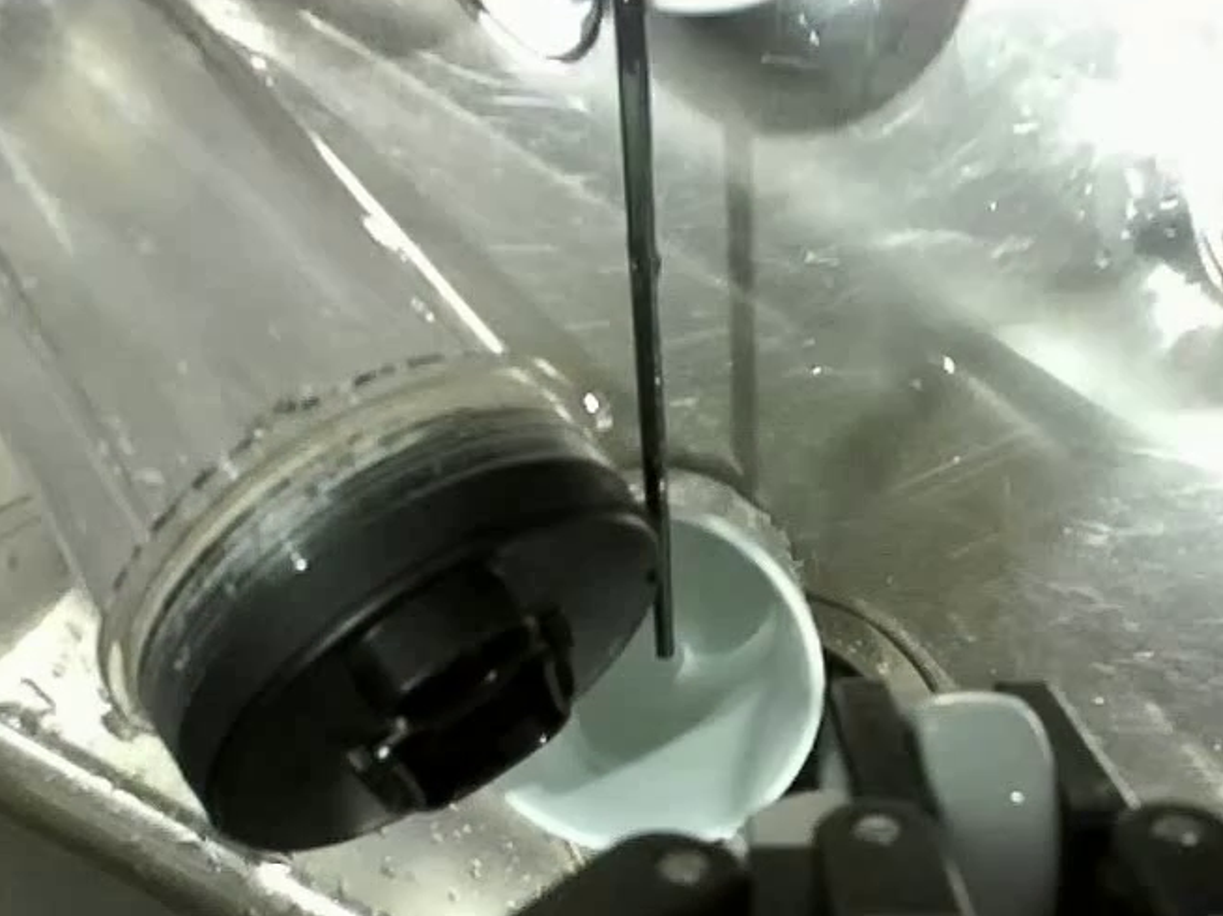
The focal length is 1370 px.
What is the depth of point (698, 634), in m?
0.357
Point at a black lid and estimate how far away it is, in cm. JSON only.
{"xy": [395, 662], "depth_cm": 21.6}
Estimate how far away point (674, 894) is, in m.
0.116
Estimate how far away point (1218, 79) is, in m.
0.327
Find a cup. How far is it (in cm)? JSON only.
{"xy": [677, 752], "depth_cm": 36.3}
